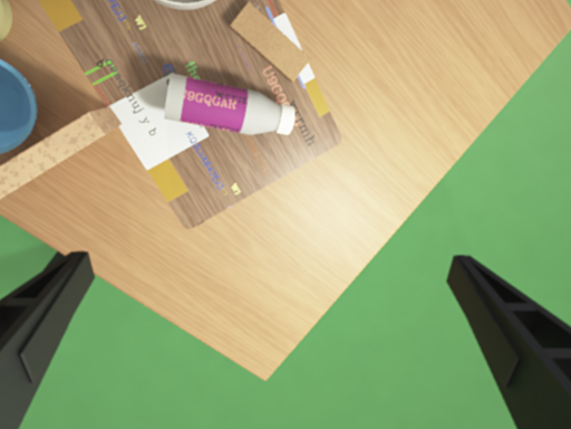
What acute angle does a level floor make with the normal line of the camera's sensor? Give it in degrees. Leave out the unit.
67
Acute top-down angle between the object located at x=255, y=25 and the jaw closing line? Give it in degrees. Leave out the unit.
39
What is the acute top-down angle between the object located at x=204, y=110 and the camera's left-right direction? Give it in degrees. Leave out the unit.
12
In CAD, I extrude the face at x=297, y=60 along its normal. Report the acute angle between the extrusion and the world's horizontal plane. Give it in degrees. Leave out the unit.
90
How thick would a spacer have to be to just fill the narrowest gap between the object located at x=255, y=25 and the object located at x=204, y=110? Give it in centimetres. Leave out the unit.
2.6
